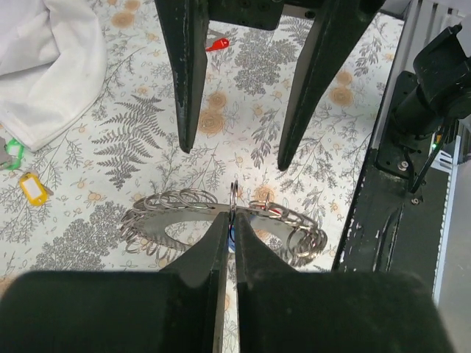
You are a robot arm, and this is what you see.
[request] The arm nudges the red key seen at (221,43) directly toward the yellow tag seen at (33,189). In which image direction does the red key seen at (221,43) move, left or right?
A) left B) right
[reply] A
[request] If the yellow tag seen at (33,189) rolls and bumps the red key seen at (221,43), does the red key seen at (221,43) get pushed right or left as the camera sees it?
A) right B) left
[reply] A
